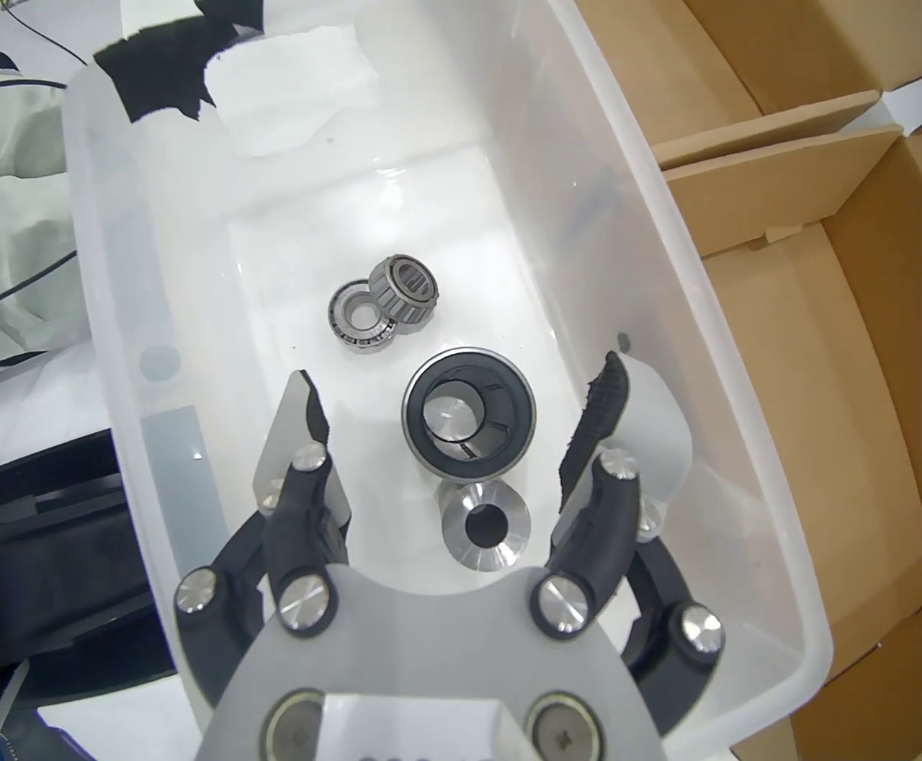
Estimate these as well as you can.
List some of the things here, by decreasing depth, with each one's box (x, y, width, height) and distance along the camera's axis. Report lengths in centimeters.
1. clear plastic bin: [65, 0, 766, 759]; 20.8 cm
2. metal roller bearing: [328, 280, 69, 70]; 19.2 cm
3. metal roller bearing: [368, 255, 71, 69]; 17.3 cm

